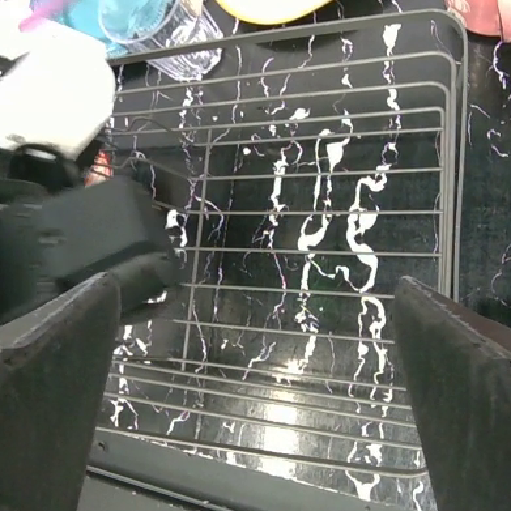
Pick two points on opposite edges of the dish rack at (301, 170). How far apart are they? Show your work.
Actual size ≈ 36.6 cm
Edges: (267, 473), (292, 26)
Size in the image = √((292 - 267)² + (473 - 26)²) = 448 px
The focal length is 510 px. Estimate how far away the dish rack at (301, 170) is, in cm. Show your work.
Depth = focal length · actual size / size in the image = 510 · 36.6 / 448 = 41.7 cm
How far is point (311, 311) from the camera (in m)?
0.398
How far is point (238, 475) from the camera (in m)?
0.398
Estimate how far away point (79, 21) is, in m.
0.562
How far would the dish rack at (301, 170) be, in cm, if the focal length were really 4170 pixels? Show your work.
Depth = focal length · actual size / size in the image = 4170 · 36.6 / 448 = 340.7 cm
